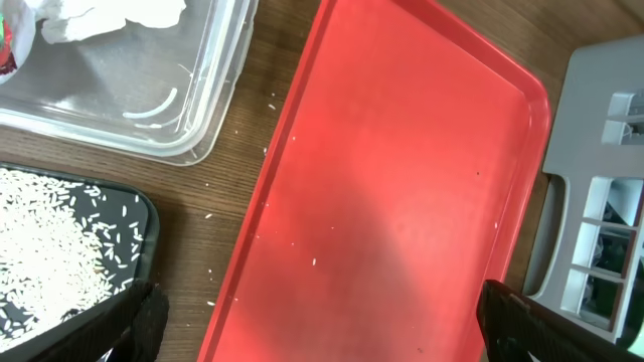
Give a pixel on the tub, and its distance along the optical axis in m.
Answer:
(206, 85), 0.234 m

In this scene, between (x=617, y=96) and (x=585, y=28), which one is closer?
(x=617, y=96)

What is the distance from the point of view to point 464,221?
350 millimetres

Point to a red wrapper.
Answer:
[8, 50]

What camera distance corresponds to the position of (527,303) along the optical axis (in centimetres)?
7.5

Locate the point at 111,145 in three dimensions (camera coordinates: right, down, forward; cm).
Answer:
(-13.9, -2.4, 21.1)

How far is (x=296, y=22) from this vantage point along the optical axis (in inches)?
10.36

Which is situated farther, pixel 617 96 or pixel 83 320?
pixel 617 96

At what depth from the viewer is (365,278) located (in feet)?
1.00

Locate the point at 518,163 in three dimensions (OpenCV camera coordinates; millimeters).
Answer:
(223, -21, 372)

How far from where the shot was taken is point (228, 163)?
25.1 cm

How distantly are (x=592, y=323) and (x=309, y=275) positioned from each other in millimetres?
290

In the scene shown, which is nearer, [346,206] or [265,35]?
[265,35]

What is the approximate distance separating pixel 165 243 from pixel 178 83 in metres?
0.12

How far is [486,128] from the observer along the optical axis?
13.86 inches

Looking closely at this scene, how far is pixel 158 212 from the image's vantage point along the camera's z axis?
23.4cm

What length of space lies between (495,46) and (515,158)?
0.13 meters

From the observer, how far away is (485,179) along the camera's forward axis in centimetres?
35.7

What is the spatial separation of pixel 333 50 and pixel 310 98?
0.151ft
